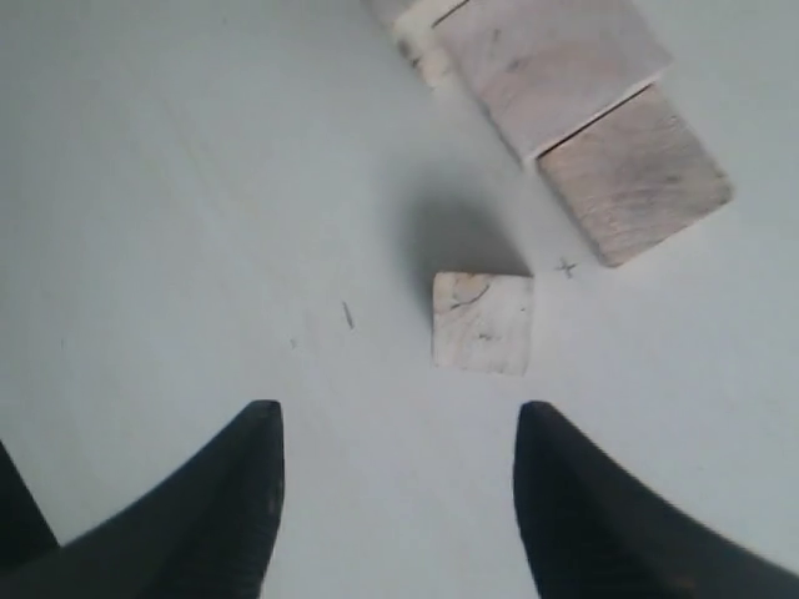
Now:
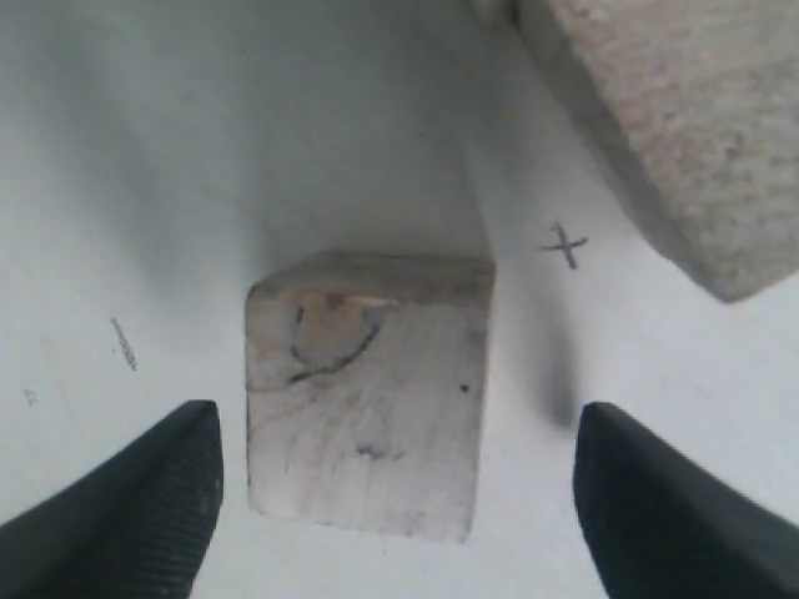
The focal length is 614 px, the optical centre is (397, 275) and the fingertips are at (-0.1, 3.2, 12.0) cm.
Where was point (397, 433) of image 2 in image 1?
[496, 329]
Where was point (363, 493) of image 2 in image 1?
[481, 354]
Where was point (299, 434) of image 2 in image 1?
[454, 330]
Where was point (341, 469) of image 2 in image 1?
[472, 344]
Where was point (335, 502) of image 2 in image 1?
[469, 358]
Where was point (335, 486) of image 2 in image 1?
[469, 351]
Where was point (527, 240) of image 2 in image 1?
[549, 265]
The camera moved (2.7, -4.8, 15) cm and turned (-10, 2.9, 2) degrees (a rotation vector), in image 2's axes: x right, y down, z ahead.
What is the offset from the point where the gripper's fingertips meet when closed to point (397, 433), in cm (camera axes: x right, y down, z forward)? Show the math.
Match in image 1: (496, 329)
Lens distortion: small
With the camera's turn undone = (496, 329) rotated by (10, -2.9, -2) degrees = (464, 219)
Disparity in y = 219 - 433 = -214 px
Pixels from centre = 219 - 275 = -56 px
Depth = (focal length * move down - pixels from centre * move ahead) / disparity = (614 * (-4.8) - (-56) * 15) / (-214) = (-2947.2 - (-840)) / (-214) = -2107.2 / (-214) = 9.8 cm
Right of the camera = (x - centre x) * depth / focal length = (397 - 397) * 9.8 / 614 = 0.0 cm
Down from the camera = (y - centre y) * depth / focal length = (433 - 275) * 9.8 / 614 = 2.5 cm
From the fingertips = (right, down, depth) - fingertips = (0.0, 2.5, 9.8) - (-0.1, 3.2, 12.0) = (0.1, -0.7, -2.2) cm
Would closing now pinch that exact spot? maybe
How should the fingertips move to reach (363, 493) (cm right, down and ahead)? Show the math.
Match in image 1: (481, 354)
Lens distortion: small
With the camera's turn undone = (481, 354) rotated by (10, -2.9, -2) degrees = (450, 244)
Disparity in y = 244 - 493 = -249 px
Pixels from centre = 244 - 275 = -31 px
Depth = (focal length * move down - pixels from centre * move ahead) / disparity = (614 * (-4.8) - (-31) * 15) / (-249) = (-2947.2 - (-465)) / (-249) = -2482.2 / (-249) = 10.0 cm
Right of the camera = (x - centre x) * depth / focal length = (363 - 397) * 10.0 / 614 = -0.6 cm
Down from the camera = (y - centre y) * depth / focal length = (493 - 275) * 10.0 / 614 = 3.6 cm
From the fingertips = (right, down, depth) - fingertips = (-0.6, 3.6, 10.0) - (-0.1, 3.2, 12.0) = (-0.5, 0.4, -2.0) cm
Would closing now pinch that exact spot? yes
